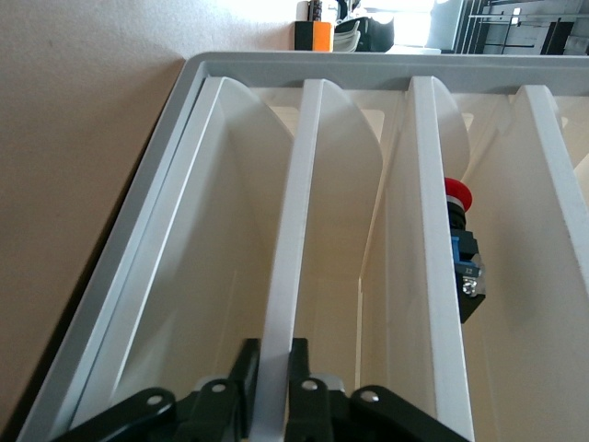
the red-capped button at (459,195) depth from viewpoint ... 8 in.
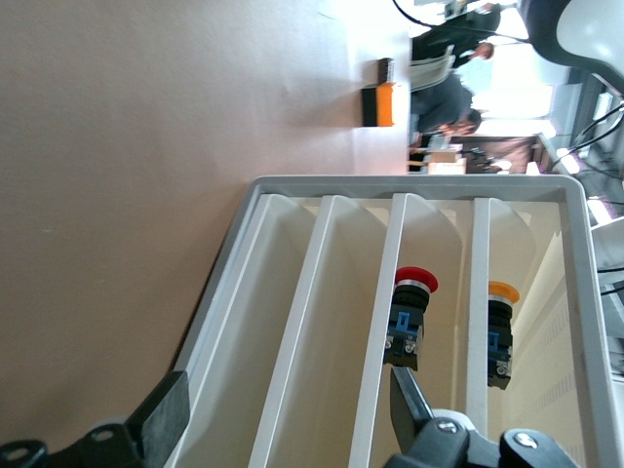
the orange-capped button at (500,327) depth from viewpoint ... 11 in.
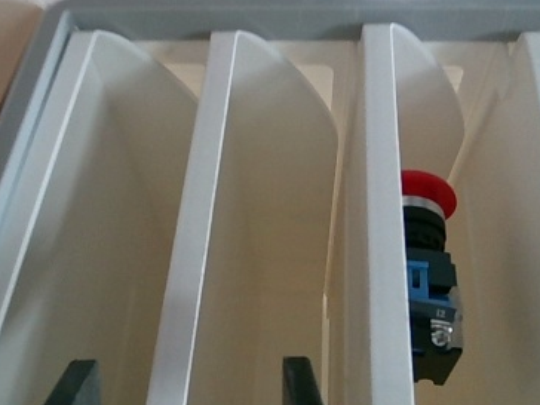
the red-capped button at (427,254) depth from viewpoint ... 9 in.
